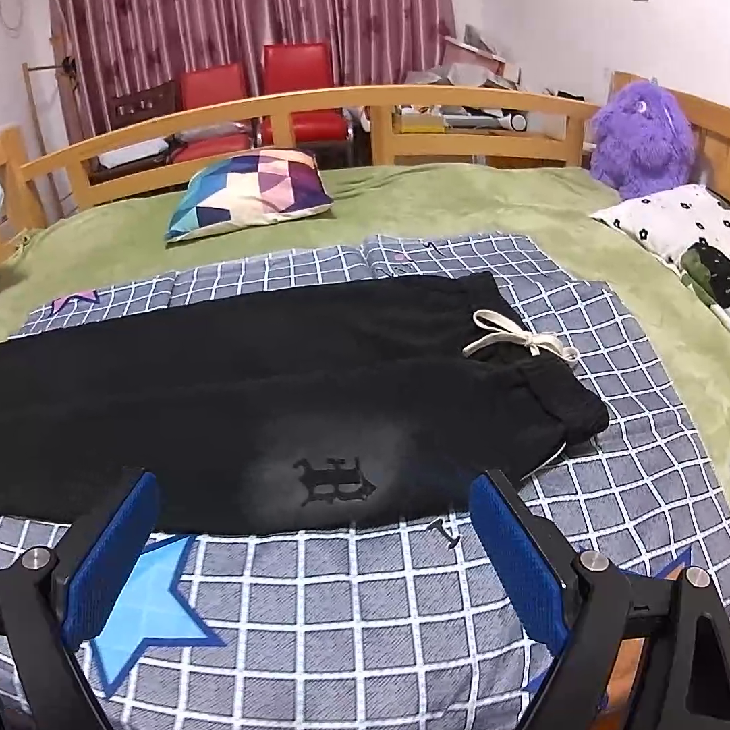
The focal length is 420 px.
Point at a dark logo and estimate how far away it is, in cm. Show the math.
Position in the image: (334, 480)
Endpoints: (300, 483), (367, 478)
Size in pixels = √((367 - 300)² + (483 - 478)²) = 67 px
Real size ≈ 5.9 cm
Depth = focal length · real size / size in pixels = 420 · 5.9 / 67 = 37.0 cm
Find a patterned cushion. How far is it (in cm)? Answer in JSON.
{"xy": [254, 193], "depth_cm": 83.7}
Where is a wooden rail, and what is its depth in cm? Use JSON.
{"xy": [307, 99], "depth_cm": 96.1}
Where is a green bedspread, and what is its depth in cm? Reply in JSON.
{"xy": [442, 197], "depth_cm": 89.4}
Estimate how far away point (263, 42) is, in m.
1.801
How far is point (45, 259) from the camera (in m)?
0.934
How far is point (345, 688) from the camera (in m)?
0.220
